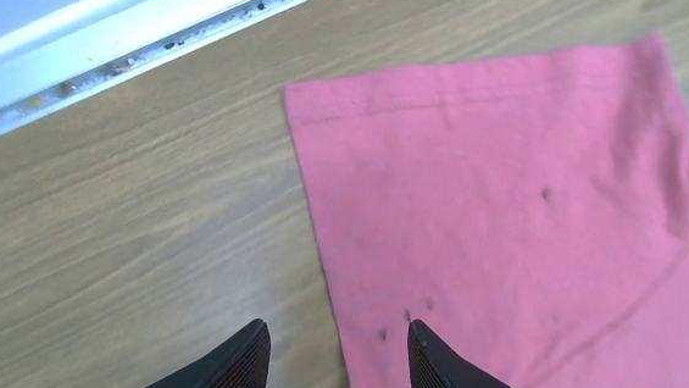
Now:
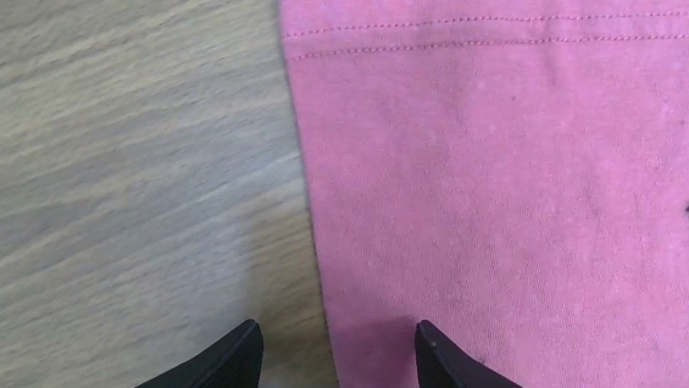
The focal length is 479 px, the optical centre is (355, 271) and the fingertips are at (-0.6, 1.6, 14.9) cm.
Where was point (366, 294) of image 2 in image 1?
[352, 266]
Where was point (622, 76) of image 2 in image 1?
[488, 120]
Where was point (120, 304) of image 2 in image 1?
[188, 295]
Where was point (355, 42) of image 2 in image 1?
[330, 113]
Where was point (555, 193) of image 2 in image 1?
[461, 191]
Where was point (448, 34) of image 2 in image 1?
[384, 105]
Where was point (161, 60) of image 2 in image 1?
[208, 142]
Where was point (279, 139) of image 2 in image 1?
[284, 180]
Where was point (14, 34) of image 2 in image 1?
[120, 137]
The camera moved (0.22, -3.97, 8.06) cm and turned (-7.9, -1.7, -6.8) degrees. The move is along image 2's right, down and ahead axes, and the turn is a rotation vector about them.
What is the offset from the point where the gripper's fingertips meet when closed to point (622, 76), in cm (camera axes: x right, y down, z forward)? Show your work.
In image 1: (488, 120)
Lens distortion: small
Corrected for the turn = (488, 120) rotated by (7.9, 1.7, 6.8) degrees = (533, 61)
Parallax in x = 533 - 622 = -89 px
Pixels from centre = 533 - 355 = 178 px
Depth = (focal length * move right - pixels from centre * move ahead) / parallax = (479 * 0.22 - 178 * 8.06) / (-89) = (105.38 - 1434.68) / (-89) = -1329.3 / (-89) = 14.9 cm
Right of the camera ~ 8.5 cm
Down from the camera ~ -6.1 cm
Offset = (right, down, depth) - fingertips = (8.5, -6.1, 14.9) - (-0.6, 1.6, 14.9) = (9.1, -7.7, 0.0) cm
Between the fingers? no
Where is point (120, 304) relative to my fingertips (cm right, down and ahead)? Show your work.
In image 1: (188, 295)
Lens distortion: small
Corrected for the turn = (188, 295) rotated by (7.9, 1.7, 6.8) degrees = (205, 210)
Parallax in y = 210 - 304 = -94 px
Pixels from centre = 210 - 271 = -61 px
Depth = (focal length * move down - pixels from centre * move ahead) / parallax = (479 * (-3.97) - (-61) * 8.06) / (-94) = (-1901.63 - (-491.66)) / (-94) = -1409.97 / (-94) = 15.0 cm
Right of the camera = (x - centre x) * depth / focal length = (120 - 355) * 15.0 / 479 = -7.4 cm
Down from the camera = (y - centre y) * depth / focal length = (304 - 271) * 15.0 / 479 = 1.0 cm
Offset = (right, down, depth) - fingertips = (-7.4, 1.0, 15.0) - (-0.6, 1.6, 14.9) = (-6.8, -0.6, 0.1) cm
Between the fingers? no
